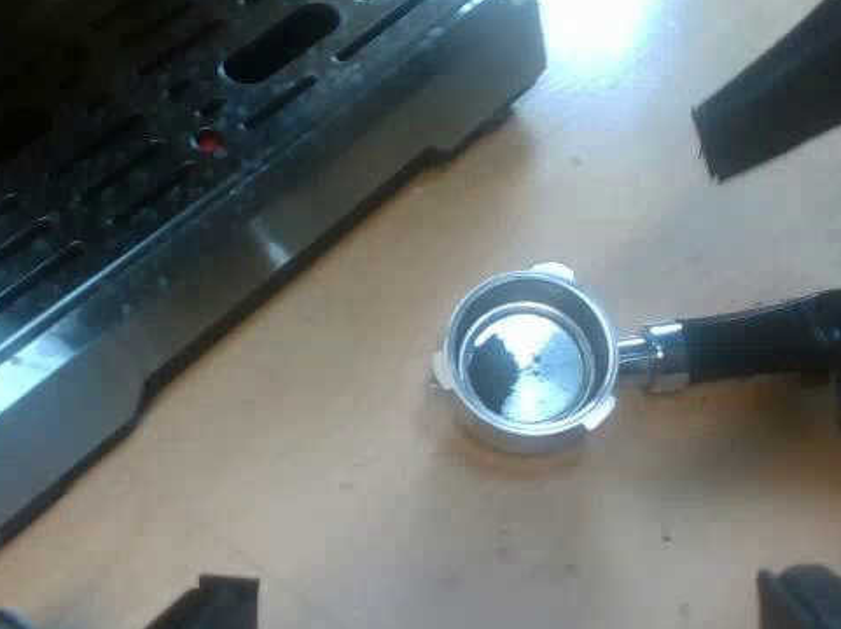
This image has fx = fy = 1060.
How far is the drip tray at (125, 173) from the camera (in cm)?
38.3
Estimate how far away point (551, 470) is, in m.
0.377
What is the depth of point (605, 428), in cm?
38.9
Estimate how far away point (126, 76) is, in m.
0.390
